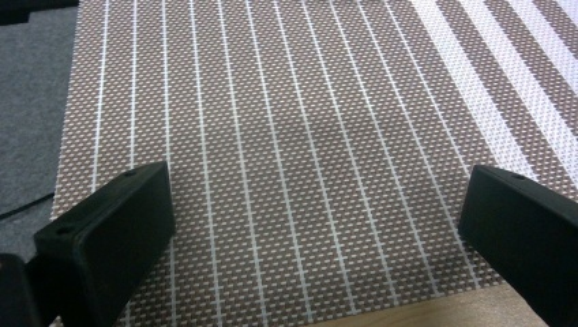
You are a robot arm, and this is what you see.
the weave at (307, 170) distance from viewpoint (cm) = 10.3
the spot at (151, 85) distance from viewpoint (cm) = 11.8
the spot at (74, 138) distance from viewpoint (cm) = 10.8
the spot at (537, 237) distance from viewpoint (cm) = 6.2
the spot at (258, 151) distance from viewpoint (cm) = 10.6
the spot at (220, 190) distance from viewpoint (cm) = 10.0
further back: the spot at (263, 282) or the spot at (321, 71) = spot at (321, 71)
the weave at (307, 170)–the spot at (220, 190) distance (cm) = 3.1
